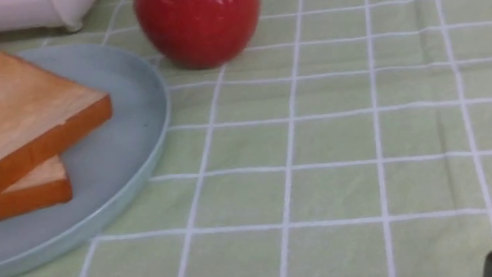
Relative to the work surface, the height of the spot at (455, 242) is 0.0 centimeters.
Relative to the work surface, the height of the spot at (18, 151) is 3.8 centimeters.
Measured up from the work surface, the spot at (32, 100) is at 3.7 centimeters.
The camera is 22.3 centimeters above the work surface.
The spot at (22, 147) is 3.8 centimeters above the work surface.
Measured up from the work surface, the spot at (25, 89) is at 3.8 centimeters.
